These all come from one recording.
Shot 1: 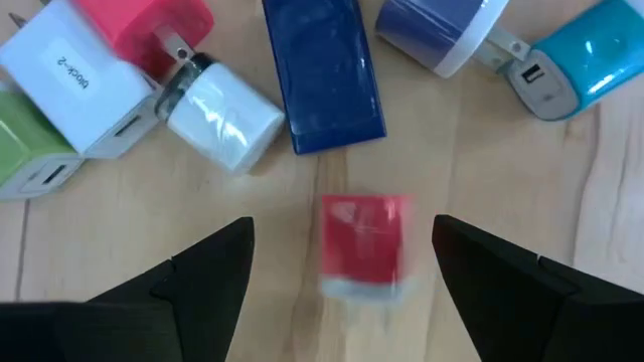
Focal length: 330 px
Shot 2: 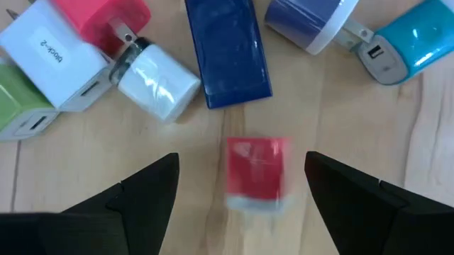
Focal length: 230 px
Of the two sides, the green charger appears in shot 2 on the left.
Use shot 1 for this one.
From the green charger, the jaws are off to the right as seen in the photo.
